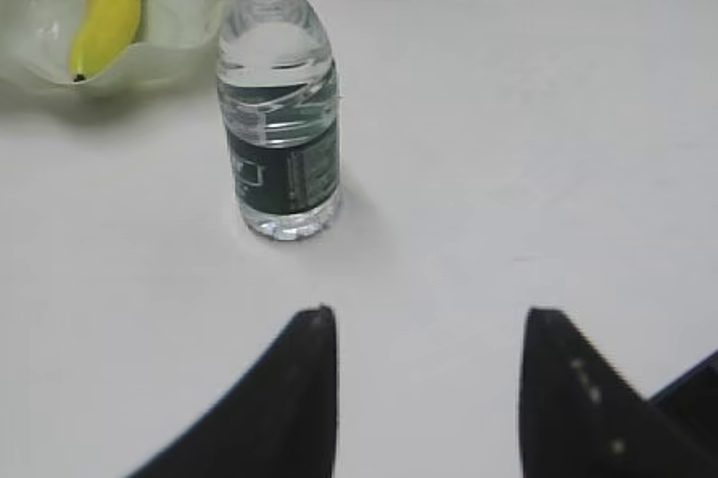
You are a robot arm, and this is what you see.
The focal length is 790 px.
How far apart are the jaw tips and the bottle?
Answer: Roughly 0.266 m.
